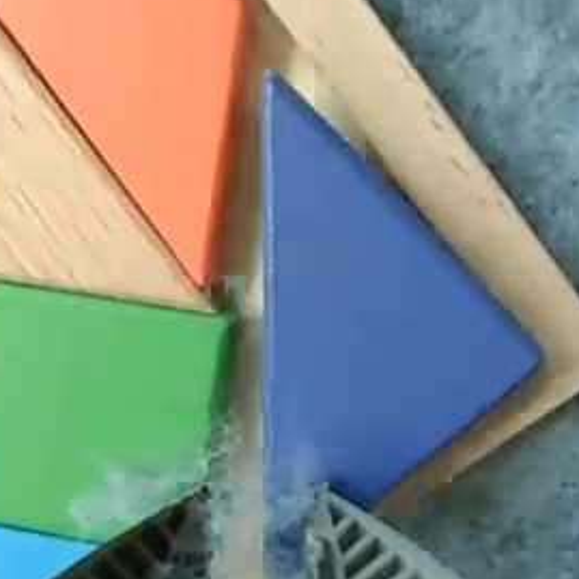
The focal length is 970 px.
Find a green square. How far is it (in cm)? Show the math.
Location: (95, 394)
Edges: (71, 537), (106, 300)
Apparent size = √((106 − 71)² + (537 − 300)²) = 240 px
Actual size ≈ 3.4 cm
Depth = focal length × actual size / apparent size = 970 × 3.4 / 240 = 13.7 cm
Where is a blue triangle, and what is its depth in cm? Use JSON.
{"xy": [390, 347], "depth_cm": 12.4}
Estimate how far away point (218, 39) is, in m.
0.117
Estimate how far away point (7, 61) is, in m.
0.121
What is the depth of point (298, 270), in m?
0.123
